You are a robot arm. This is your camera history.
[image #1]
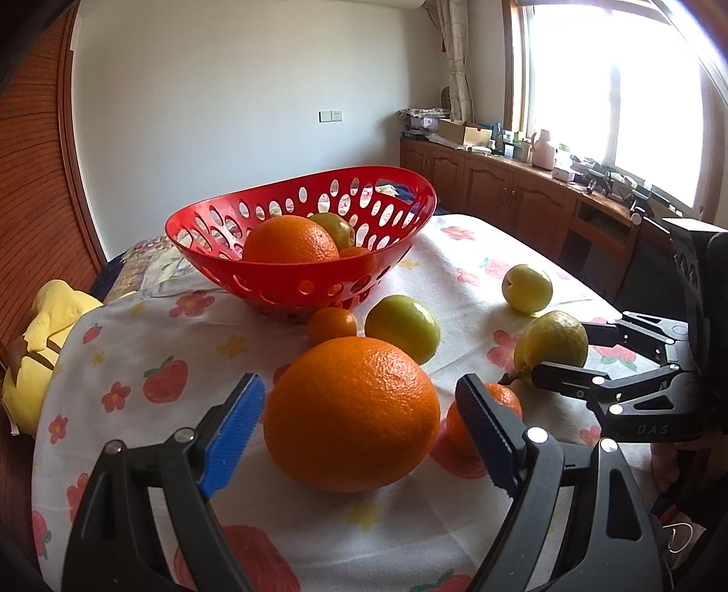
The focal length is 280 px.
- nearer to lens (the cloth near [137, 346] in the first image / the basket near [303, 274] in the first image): The basket
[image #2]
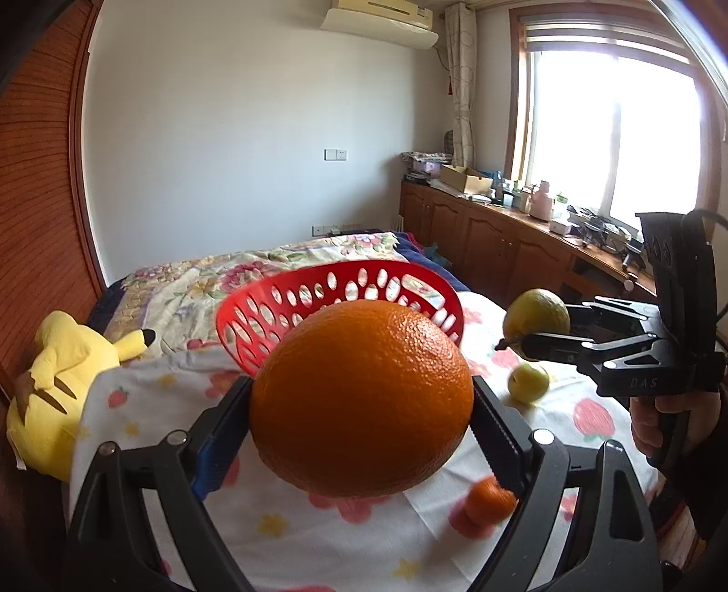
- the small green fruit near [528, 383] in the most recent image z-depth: 26 centimeters
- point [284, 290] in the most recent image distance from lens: 34 centimeters
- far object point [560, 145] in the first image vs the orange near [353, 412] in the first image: Point [560, 145] in the first image
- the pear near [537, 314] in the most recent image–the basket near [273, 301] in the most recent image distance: 28 centimeters
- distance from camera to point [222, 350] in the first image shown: 22 centimeters
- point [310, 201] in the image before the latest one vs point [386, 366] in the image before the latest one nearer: Point [386, 366] in the image before the latest one
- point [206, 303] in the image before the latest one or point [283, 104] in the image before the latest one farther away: Point [283, 104] in the image before the latest one
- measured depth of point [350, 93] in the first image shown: 162 centimeters
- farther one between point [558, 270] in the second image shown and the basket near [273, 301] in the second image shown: Point [558, 270] in the second image shown
